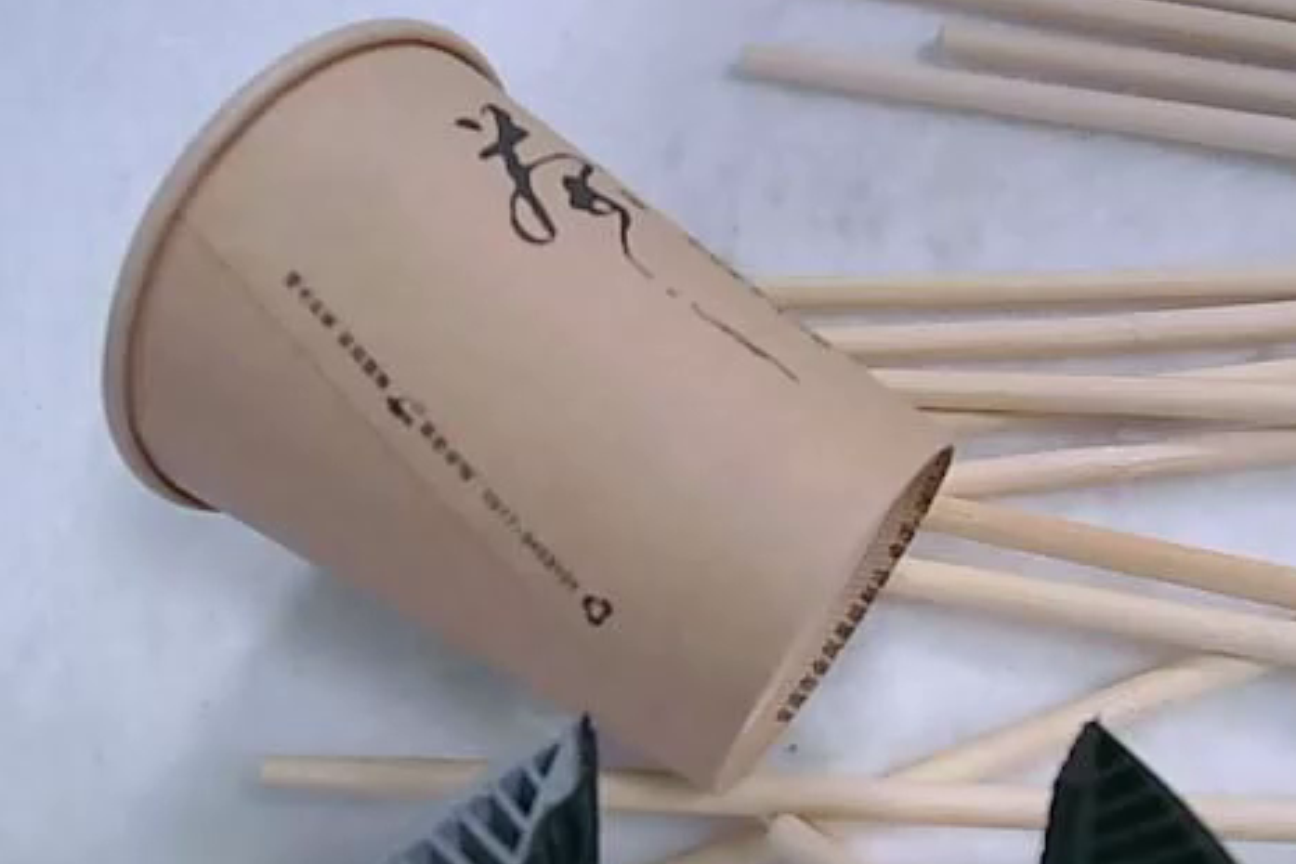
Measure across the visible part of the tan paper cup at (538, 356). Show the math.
Real size ≈ 4.9 cm
Endpoints: (392, 601), (633, 199)
Size in the image = √((633 - 392)² + (601 - 199)²) = 469 px
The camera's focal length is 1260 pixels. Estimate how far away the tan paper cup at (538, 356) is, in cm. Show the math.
Depth = focal length × real size / size in the image = 1260 × 4.9 / 469 = 13.2 cm
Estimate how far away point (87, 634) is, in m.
0.20
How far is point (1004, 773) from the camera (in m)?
0.16
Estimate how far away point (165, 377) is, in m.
0.13
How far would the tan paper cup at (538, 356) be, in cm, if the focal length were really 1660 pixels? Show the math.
Depth = focal length × real size / size in the image = 1660 × 4.9 / 469 = 17.3 cm
